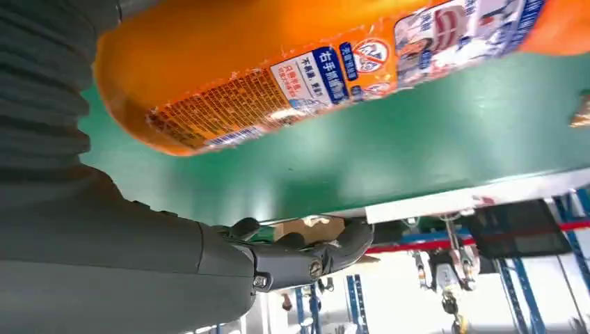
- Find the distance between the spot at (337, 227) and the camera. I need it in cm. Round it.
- 98 centimetres.
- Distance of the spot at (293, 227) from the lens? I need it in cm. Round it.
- 94 centimetres.
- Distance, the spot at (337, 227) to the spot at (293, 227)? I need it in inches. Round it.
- 6 inches.
